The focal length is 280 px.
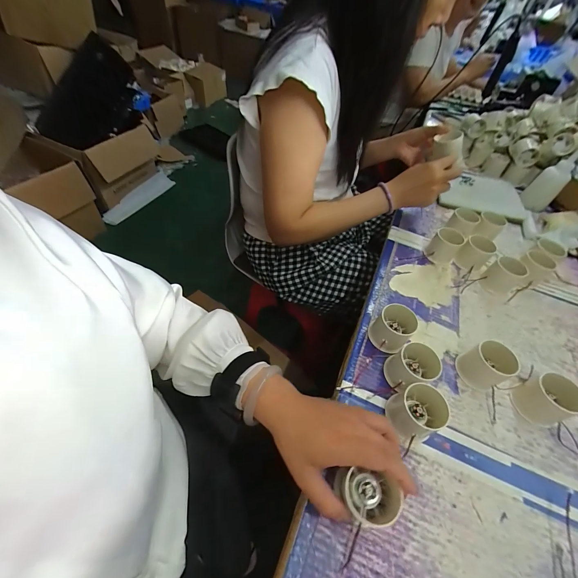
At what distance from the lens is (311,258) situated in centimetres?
63.3

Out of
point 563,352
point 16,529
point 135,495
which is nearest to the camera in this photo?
point 16,529

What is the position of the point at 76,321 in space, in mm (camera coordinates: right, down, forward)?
(-138, 21, 178)

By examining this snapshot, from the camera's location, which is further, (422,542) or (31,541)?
(422,542)

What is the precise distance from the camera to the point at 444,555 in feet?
0.868

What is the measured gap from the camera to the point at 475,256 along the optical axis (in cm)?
51.6

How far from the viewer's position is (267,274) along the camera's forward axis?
685mm

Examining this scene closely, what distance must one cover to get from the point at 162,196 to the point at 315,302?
161.0 centimetres

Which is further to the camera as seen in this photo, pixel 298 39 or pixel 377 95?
pixel 377 95

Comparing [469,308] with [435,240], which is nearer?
[469,308]

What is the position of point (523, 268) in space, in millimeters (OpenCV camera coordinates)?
(403, -35, 474)

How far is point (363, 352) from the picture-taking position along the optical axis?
15.48 inches

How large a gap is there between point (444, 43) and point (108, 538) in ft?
5.497

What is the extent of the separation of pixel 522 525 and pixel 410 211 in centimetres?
54.6

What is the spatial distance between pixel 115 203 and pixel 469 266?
1834 millimetres

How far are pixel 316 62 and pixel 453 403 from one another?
51.9 centimetres

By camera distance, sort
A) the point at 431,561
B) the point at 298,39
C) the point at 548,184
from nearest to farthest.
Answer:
the point at 431,561, the point at 298,39, the point at 548,184

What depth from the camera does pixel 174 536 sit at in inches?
10.75

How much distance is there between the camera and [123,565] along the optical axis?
19.9 centimetres

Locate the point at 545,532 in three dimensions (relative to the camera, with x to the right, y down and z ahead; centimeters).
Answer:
(26.5, 25.1, 28.4)

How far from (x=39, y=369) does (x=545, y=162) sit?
3.405 feet

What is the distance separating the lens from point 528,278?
0.500 m

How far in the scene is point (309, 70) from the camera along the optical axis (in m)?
0.409
